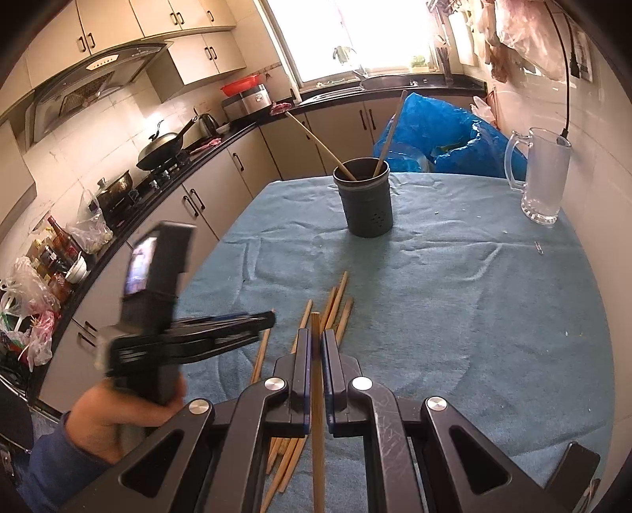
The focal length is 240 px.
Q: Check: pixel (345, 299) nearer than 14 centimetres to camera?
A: No.
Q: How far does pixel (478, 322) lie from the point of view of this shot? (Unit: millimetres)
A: Its depth is about 221 millimetres.
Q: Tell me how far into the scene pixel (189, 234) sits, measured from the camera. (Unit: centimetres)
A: Close to 16.1 centimetres.
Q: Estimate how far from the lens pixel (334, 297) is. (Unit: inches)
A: Roughly 12.0 inches from the viewpoint.
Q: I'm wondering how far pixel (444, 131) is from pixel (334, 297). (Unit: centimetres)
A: About 64.3 centimetres, straight-line.
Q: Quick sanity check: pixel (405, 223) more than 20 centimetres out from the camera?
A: Yes.
